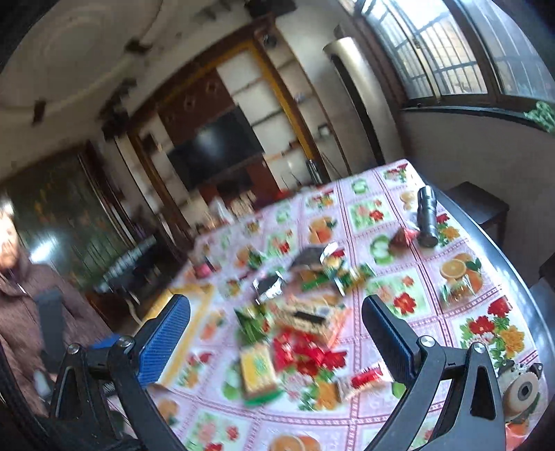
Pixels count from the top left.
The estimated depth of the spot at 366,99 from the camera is 5.1 feet.
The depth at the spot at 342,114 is 6.2 feet.
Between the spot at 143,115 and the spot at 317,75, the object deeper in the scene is the spot at 143,115.
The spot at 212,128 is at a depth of 7.4 feet.
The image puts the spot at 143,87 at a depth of 6.9 feet.
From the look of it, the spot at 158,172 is 9.1 feet from the camera.
